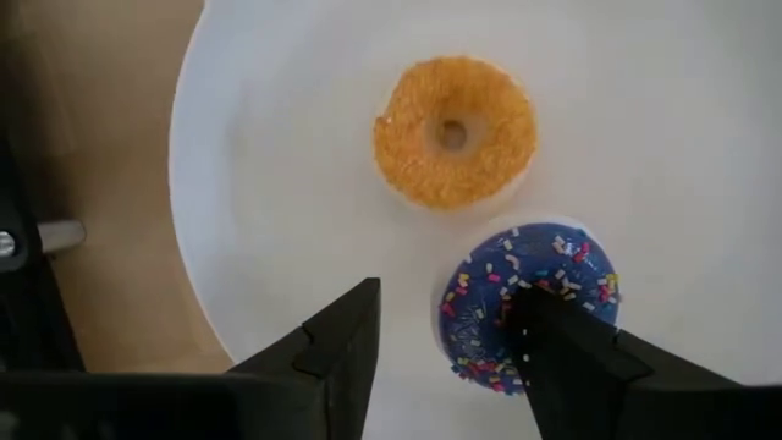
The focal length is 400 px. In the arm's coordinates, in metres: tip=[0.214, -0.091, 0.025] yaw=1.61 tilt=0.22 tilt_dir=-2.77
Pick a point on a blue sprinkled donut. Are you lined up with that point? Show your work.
Blue sprinkled donut: pixel (546, 256)
Where the gripper would land: (431, 292)
Error right in the picture ≈ 0.027 m
Error up in the picture ≈ 0.014 m
Picture right, in the arm's axes = (cos(yaw), sin(yaw)) = (cos(1.61), sin(1.61)) = (-0.039, 0.999)
Picture up, in the arm's axes = (-sin(yaw), cos(yaw)) = (-0.999, -0.039)
Move = error right × picture right + error up × picture up = 0.027 × (-0.039, 0.999) + 0.014 × (-0.999, -0.039) = (-0.015, 0.026) m
Goal = tip + move = (0.214, -0.091) + (-0.015, 0.026) = (0.199, -0.065) m
Length of the move = √((-0.015)² + 0.026²) = 0.030 m
Lined up (within 0.02 m)? 0.030 ≥ 0.02, so no
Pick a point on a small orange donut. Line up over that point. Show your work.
Small orange donut: pixel (455, 127)
Where the gripper would land: (431, 292)
Error right in the picture ≈ 0.007 m
Error up in the picture ≈ 0.046 m
Picture right, in the arm's axes = (cos(yaw), sin(yaw)) = (cos(1.61), sin(1.61)) = (-0.039, 0.999)
Picture up, in the arm's axes = (-sin(yaw), cos(yaw)) = (-0.999, -0.039)
Move = error right × picture right + error up × picture up = 0.007 × (-0.039, 0.999) + 0.046 × (-0.999, -0.039) = (-0.046, 0.005) m
Goal = tip + move = (0.214, -0.091) + (-0.046, 0.005) = (0.168, -0.086) m
Length of the move = √((-0.046)² + 0.005²) = 0.046 m
Already lined up (within 0.02 m)? 0.046 ≥ 0.02, so no
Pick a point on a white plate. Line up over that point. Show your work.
White plate: pixel (648, 75)
Where the gripper would land: (431, 292)
Error right in the picture ≈ 0.067 m
Error up in the picture ≈ 0.062 m
Picture right, in the arm's axes = (cos(yaw), sin(yaw)) = (cos(1.61), sin(1.61)) = (-0.039, 0.999)
Picture up, in the arm's axes = (-sin(yaw), cos(yaw)) = (-0.999, -0.039)
Move = error right × picture right + error up × picture up = 0.067 × (-0.039, 0.999) + 0.062 × (-0.999, -0.039) = (-0.065, 0.065) m
Goal = tip + move = (0.214, -0.091) + (-0.065, 0.065) = (0.149, -0.026) m
Length of the move = √((-0.065)² + 0.065²) = 0.092 m
Already lined up (within 0.02 m)? 0.092 ≥ 0.02, so no
